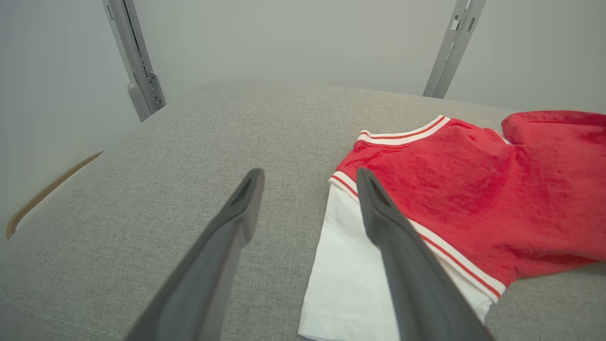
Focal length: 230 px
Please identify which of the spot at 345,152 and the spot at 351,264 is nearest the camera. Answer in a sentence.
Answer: That's the spot at 351,264.
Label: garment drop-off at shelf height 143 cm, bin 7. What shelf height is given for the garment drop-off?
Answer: 143 cm
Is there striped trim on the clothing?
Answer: Yes, there is.
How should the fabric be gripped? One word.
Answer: Gently
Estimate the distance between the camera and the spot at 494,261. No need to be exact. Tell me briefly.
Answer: About 18 centimeters from the camera.
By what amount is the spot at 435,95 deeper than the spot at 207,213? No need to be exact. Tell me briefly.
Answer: Approximately 56 centimeters.
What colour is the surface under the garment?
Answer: The surface is grey.
